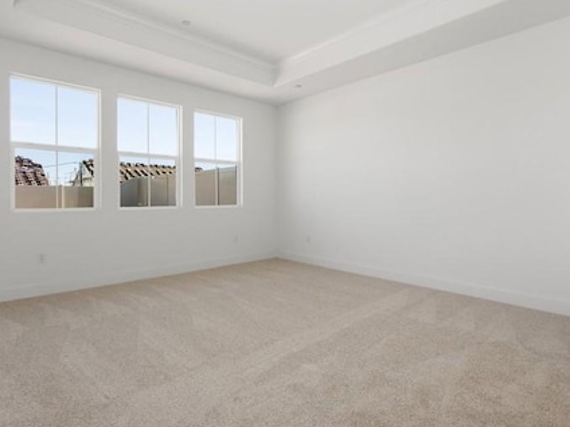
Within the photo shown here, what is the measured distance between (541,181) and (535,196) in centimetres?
15

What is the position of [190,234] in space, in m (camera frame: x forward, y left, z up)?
(5.09, 1.35, -0.29)

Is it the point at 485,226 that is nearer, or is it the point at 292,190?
the point at 485,226

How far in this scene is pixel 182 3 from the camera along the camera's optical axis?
3.33 meters

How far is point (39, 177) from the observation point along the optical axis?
386cm

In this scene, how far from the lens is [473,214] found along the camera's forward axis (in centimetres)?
394

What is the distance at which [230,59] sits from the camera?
448 cm

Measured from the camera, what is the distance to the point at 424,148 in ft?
14.1

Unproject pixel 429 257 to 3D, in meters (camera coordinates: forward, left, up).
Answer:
(4.30, -1.69, -0.50)

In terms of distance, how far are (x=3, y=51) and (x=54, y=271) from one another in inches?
91.4

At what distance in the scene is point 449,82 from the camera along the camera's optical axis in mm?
4031

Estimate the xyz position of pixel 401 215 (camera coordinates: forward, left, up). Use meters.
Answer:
(4.54, -1.45, -0.02)

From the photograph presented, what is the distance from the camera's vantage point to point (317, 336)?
2790 mm

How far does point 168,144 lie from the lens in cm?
491

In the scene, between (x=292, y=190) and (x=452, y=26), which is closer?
(x=452, y=26)

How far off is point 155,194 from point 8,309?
205cm

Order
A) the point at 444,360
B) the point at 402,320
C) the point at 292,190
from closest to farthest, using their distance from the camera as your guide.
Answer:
the point at 444,360
the point at 402,320
the point at 292,190

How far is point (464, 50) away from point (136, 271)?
4.60 metres

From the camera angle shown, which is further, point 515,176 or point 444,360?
point 515,176

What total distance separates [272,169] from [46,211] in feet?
11.1

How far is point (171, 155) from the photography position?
4.92 meters

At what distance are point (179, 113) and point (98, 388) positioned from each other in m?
3.81

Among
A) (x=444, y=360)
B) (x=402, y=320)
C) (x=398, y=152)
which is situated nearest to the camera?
(x=444, y=360)
